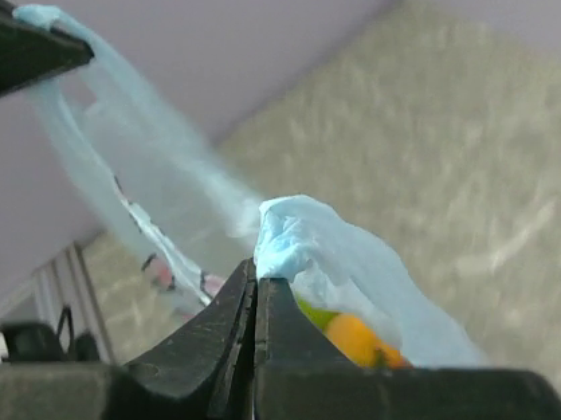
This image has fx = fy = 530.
Of the surface at 215,340 and the surface at 218,58, the one nearer the lens is the surface at 215,340.
The real-world distance between the surface at 215,340 and the surface at 218,58 is approximately 31 inches.
The depth at the surface at 79,322 is 30 inches.
The surface at 454,220 sits 24 inches from the camera.
Of the surface at 112,242 and the surface at 420,281, the shallower in depth is the surface at 420,281.
From the viewpoint of this photo, the surface at 454,86 is 29 inches away.
The real-world distance between the surface at 454,86 and the surface at 112,242 is approximately 23 inches.
